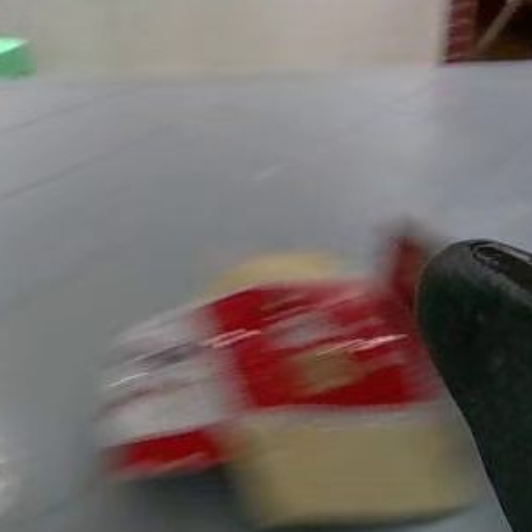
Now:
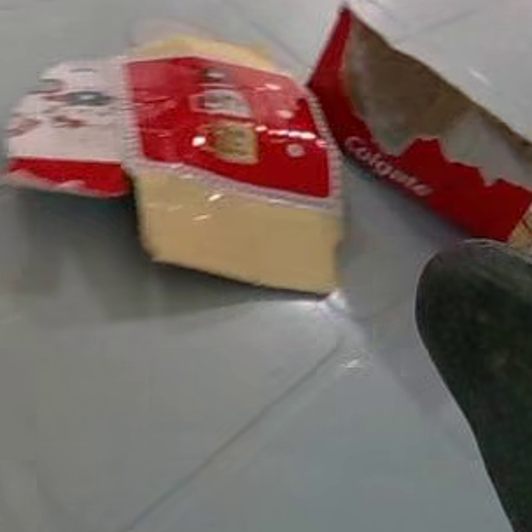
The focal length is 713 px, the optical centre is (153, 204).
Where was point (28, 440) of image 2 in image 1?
out of view
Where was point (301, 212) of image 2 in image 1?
[416, 423]
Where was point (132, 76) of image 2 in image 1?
[213, 319]
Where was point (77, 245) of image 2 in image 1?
[207, 513]
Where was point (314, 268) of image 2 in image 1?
[442, 482]
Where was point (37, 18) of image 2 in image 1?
[113, 276]
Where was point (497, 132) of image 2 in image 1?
out of view
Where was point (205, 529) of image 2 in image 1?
out of view
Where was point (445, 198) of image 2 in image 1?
out of view
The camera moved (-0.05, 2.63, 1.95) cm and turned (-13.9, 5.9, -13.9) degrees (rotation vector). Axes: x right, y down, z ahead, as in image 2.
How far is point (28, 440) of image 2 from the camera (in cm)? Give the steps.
In image 1: out of view, so can't triangulate
Estimated depth ≈ 16.1 cm
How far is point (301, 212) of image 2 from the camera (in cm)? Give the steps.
In image 1: (416, 423)
Lens distortion: small
With the camera's turn undone = (416, 423) rotated by (13.9, -5.9, 13.9) degrees = (290, 285)
Disparity in y = 285 − 212 = 73 px
Pixels from centre = 285 − 204 = 81 px
Depth = (focal length × move down − pixels from centre × move ahead) ÷ disparity = (713 × 2.63 − 81 × 1.95) ÷ 73 = (1875.19 − 157.95) ÷ 73 = 1717.24 ÷ 73 = 23.5 cm
